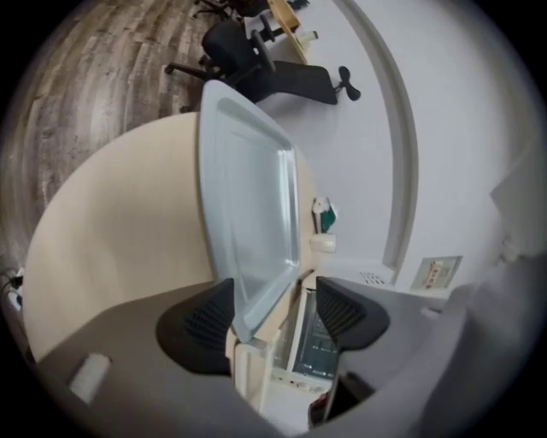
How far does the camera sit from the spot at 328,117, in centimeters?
It's 87.3 cm away.

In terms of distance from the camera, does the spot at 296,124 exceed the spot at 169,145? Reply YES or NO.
YES

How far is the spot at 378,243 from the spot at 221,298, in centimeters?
About 140.3 cm, straight-line.

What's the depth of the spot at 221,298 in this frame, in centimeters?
That's 7.2 cm.

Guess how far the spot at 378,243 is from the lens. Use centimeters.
I'd say 103.1 cm.

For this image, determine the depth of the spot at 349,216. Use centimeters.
Approximately 107.7 cm.

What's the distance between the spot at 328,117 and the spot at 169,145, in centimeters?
roughly 124.3 cm

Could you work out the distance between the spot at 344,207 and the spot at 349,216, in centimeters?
Roughly 9.4 cm in a straight line.

